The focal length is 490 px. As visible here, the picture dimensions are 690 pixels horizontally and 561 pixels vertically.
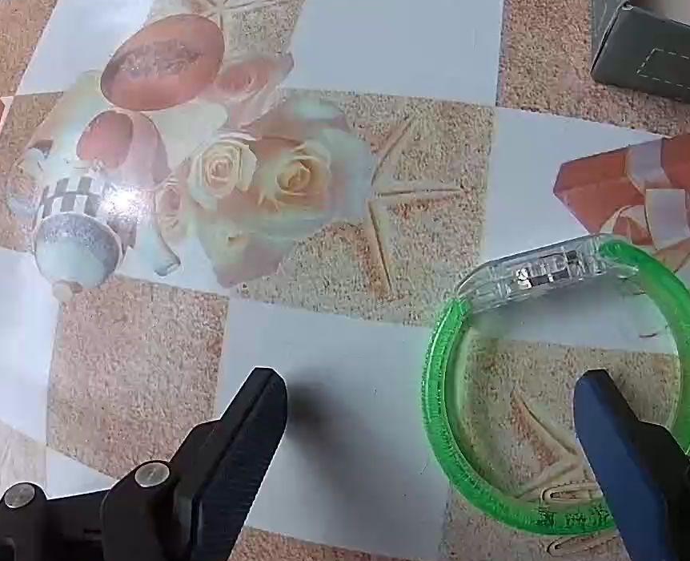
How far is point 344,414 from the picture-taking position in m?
0.127

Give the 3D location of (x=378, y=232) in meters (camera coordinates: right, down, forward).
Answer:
(0.009, -0.013, 0.132)

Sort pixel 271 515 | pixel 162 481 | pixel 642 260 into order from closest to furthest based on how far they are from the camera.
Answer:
pixel 162 481, pixel 642 260, pixel 271 515

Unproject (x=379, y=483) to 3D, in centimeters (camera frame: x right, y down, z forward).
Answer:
(0.7, 5.4, 12.3)

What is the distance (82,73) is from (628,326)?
0.689ft

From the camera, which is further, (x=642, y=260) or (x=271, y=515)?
(x=271, y=515)

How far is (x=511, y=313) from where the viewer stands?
0.400ft

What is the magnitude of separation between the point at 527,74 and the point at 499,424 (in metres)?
0.100

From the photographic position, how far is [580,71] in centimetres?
12.6

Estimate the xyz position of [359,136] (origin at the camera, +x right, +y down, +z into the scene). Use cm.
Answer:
(0.3, -4.1, 13.6)

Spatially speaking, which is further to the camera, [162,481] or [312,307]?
[312,307]

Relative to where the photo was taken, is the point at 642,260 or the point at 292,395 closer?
the point at 642,260

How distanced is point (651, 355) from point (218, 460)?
10.8cm

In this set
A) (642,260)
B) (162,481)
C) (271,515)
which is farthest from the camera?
(271,515)

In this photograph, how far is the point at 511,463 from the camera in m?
0.117

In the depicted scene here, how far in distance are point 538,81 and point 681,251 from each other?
0.213ft

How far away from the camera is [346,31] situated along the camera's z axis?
14.3 cm

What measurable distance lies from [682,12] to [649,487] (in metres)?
0.149

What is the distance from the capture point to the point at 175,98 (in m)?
0.152

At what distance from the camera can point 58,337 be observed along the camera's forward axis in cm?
14.9

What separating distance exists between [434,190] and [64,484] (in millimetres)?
157

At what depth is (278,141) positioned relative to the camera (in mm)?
141

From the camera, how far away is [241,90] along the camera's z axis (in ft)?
0.482
